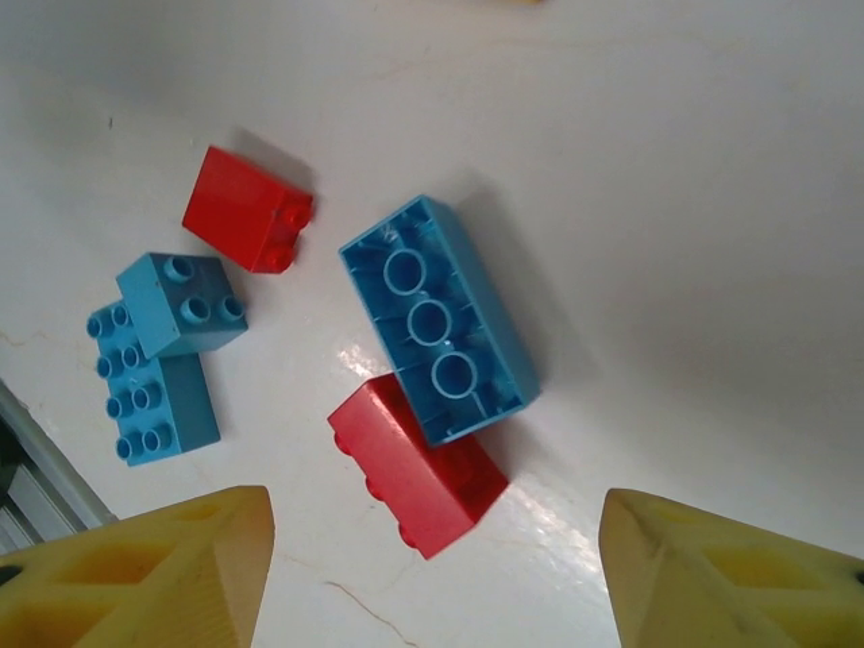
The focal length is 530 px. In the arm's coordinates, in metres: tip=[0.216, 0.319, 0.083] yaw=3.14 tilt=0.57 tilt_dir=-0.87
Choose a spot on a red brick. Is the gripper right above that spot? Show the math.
Red brick: at (419, 466)
Where the gripper would land: (528, 427)
Error right in the picture ≈ -0.022 m
Error up in the picture ≈ -0.006 m
Picture right, in the arm's axes = (cos(yaw), sin(yaw)) = (cos(3.14), sin(3.14)) = (-1.000, 0.002)
Picture up, in the arm's axes = (-sin(yaw), cos(yaw)) = (-0.002, -1.000)
Move = error right · picture right + error up · picture up = -0.022 · (-1.000, 0.002) + (-0.006) · (-0.002, -1.000) = (0.022, 0.006) m
Goal = tip + move = (0.216, 0.319) + (0.022, 0.006) = (0.238, 0.325) m
Distance to move = √(0.022² + 0.006²) = 0.023 m
Lined up (within 0.02 m)? 0.023 ≥ 0.02, so no
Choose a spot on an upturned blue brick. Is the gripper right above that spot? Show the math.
Upturned blue brick: at (439, 319)
Where the gripper would land: (528, 427)
Error right in the picture ≈ -0.021 m
Error up in the picture ≈ 0.033 m
Picture right, in the arm's axes = (cos(yaw), sin(yaw)) = (cos(3.14), sin(3.14)) = (-1.000, 0.002)
Picture up, in the arm's axes = (-sin(yaw), cos(yaw)) = (-0.002, -1.000)
Move = error right · picture right + error up · picture up = -0.021 · (-1.000, 0.002) + 0.033 · (-0.002, -1.000) = (0.021, -0.033) m
Goal = tip + move = (0.216, 0.319) + (0.021, -0.033) = (0.237, 0.286) m
Distance to move = √(0.021² + (-0.033)²) = 0.039 m
Lined up (within 0.02 m)? 0.039 ≥ 0.02, so no
